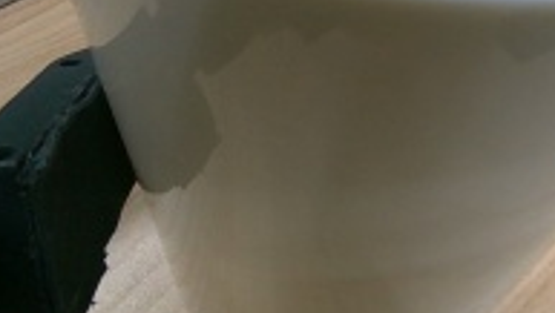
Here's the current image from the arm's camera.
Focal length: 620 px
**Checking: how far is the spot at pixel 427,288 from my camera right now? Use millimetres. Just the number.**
76

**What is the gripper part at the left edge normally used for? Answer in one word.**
Gripping

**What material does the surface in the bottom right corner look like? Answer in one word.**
Wood

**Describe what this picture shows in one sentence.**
A close-up of a large, smooth, pale greyish object with patchy shadows on it, next to a dark, rough-edged gripper part on a light wood-grained surface.

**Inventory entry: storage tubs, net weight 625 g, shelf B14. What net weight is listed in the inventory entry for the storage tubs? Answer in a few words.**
625 g

